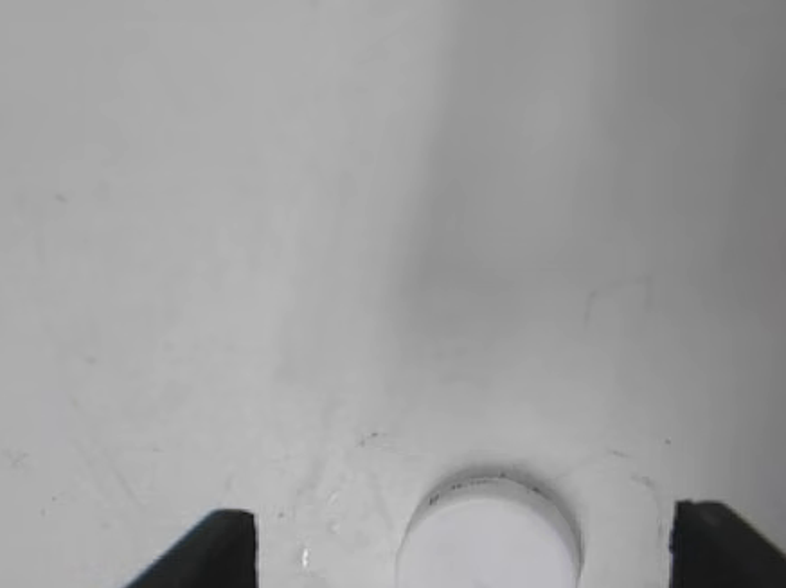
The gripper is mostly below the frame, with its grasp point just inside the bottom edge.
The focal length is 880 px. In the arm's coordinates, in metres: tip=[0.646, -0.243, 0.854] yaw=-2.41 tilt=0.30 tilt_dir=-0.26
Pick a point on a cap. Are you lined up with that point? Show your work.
Cap: at (488, 574)
Spot straight below the gripper: (513, 446)
Gap right in the image ≈ -0.004 m
Gap up in the image ≈ -0.024 m
Image right, in the arm's axes = (cos(yaw), sin(yaw)) = (cos(-2.41), sin(-2.41)) = (-0.744, -0.668)
Image up, in the arm's axes = (-sin(yaw), cos(yaw)) = (0.668, -0.744)
Move = gap right × image right + gap up × image up = -0.004 × (-0.744, -0.668) + (-0.024) × (0.668, -0.744) = (-0.013, 0.021) m
New position = tip + move = (0.646, -0.243) + (-0.013, 0.021) = (0.633, -0.222) m
Distance to move = √((-0.013)² + 0.021²) = 0.025 m
Lined up (within 0.02 m)? 0.025 ≥ 0.02, so no
